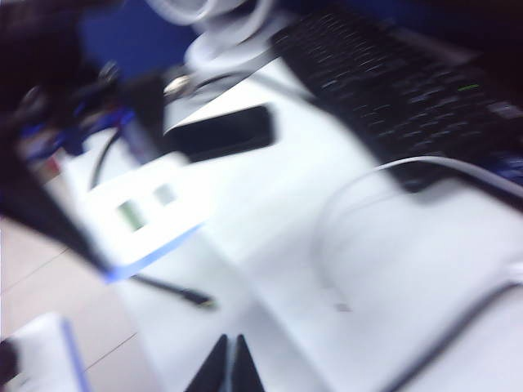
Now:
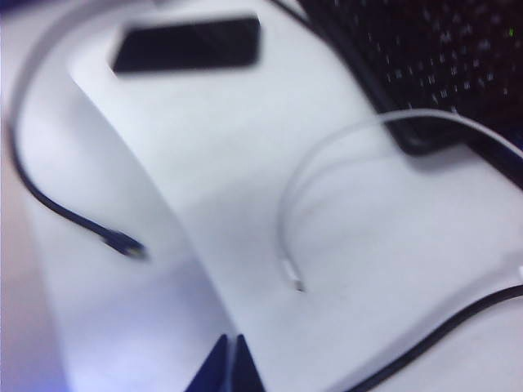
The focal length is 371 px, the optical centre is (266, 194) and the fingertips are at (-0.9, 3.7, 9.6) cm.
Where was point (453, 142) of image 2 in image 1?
[444, 176]
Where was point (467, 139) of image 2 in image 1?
[451, 172]
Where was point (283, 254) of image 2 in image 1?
[327, 284]
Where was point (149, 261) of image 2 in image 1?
[220, 310]
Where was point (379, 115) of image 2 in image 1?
[380, 166]
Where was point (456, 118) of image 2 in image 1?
[437, 160]
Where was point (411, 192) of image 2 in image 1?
[418, 221]
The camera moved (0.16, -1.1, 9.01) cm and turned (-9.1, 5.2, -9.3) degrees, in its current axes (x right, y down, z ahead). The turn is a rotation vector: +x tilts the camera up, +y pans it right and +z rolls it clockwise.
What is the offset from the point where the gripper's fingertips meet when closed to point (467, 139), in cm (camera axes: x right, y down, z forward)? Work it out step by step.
In image 1: (451, 172)
Lens distortion: small
Without the rotation = (451, 172) rotated by (9.1, -5.2, 9.3) degrees = (419, 141)
Disparity in x = 419 - 467 = -48 px
Pixels from centre = 419 - 266 = 153 px
Depth = (focal length * move right - pixels from centre * move ahead) / disparity = (371 * 0.16 - 153 * 9.01) / (-48) = (59.36 - 1378.53) / (-48) = -1319.17 / (-48) = 27.5 cm
Right of the camera = (x - centre x) * depth / focal length = (467 - 266) * 27.5 / 371 = 14.9 cm
Down from the camera = (y - centre y) * depth / focal length = (139 - 194) * 27.5 / 371 = -4.1 cm
Offset = (right, down, depth) - fingertips = (14.9, -4.1, 27.5) - (-0.9, 3.7, 9.6) = (15.8, -7.8, 17.9) cm
Between the fingers? no
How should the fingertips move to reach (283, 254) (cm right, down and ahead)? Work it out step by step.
In image 1: (327, 284)
Lens distortion: small
Without the rotation = (327, 284) rotated by (9.1, -5.2, 9.3) degrees = (282, 229)
Disparity in y = 229 - 254 = -25 px
Pixels from centre = 229 - 194 = 35 px
Depth = (focal length * move down - pixels from centre * move ahead) / disparity = (371 * (-1.1) - 35 * 9.01) / (-25) = (-408.1 - 315.35) / (-25) = -723.45 / (-25) = 28.9 cm
Right of the camera = (x - centre x) * depth / focal length = (283 - 266) * 28.9 / 371 = 1.3 cm
Down from the camera = (y - centre y) * depth / focal length = (254 - 194) * 28.9 / 371 = 4.7 cm
Offset = (right, down, depth) - fingertips = (1.3, 4.7, 28.9) - (-0.9, 3.7, 9.6) = (2.2, 1.0, 19.3) cm
Between the fingers? no
